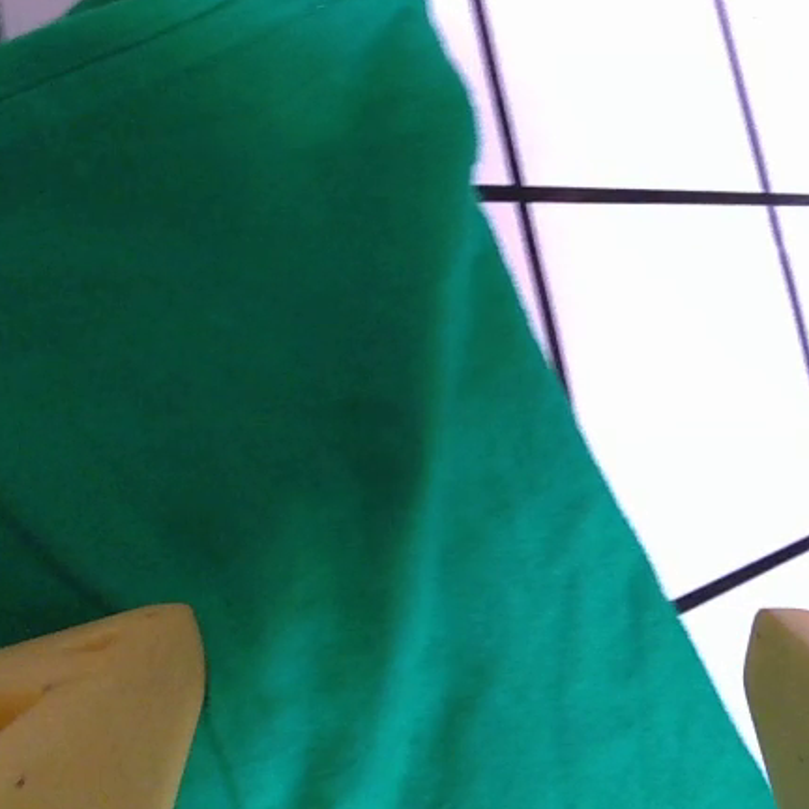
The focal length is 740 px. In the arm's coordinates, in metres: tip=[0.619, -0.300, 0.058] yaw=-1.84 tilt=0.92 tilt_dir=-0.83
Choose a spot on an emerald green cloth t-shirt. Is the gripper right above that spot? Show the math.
Emerald green cloth t-shirt: at (201, 351)
Going straight down, the gripper lands at: (346, 628)
Error right in the image ≈ -0.028 m
Error up in the image ≈ 0.042 m
Image right, in the arm's axes = (cos(yaw), sin(yaw)) = (cos(-1.84), sin(-1.84)) = (-0.266, -0.964)
Image up, in the arm's axes = (-sin(yaw), cos(yaw)) = (0.964, -0.266)
Move = error right × image right + error up × image up = -0.028 × (-0.266, -0.964) + 0.042 × (0.964, -0.266) = (0.048, 0.016) m
Target = tip + move = (0.619, -0.300) + (0.048, 0.016) = (0.667, -0.284) m
Length of the move = √(0.048² + 0.016²) = 0.051 m
Lined up (within 0.02 m)? 0.051 ≥ 0.02, so no
